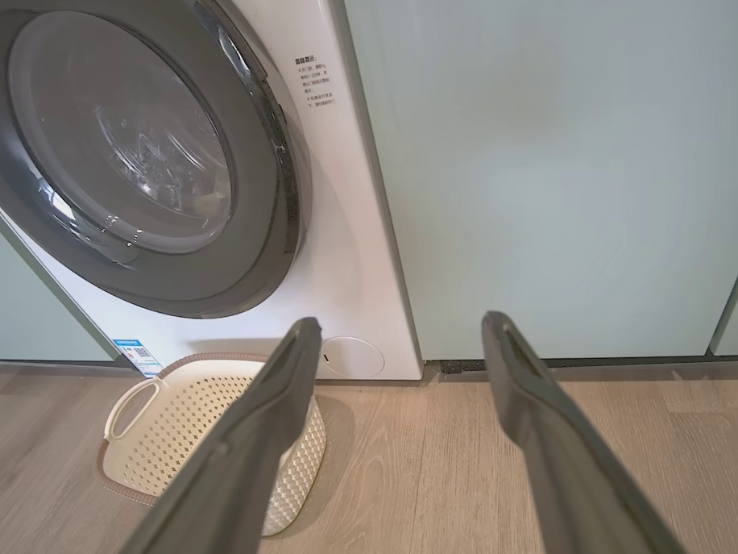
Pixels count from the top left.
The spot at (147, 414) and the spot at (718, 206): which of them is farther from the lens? the spot at (147, 414)
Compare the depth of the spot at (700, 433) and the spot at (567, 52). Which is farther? the spot at (700, 433)
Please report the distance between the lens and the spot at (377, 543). about 51.0 cm
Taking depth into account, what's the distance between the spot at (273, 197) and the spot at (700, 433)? about 65.1 cm
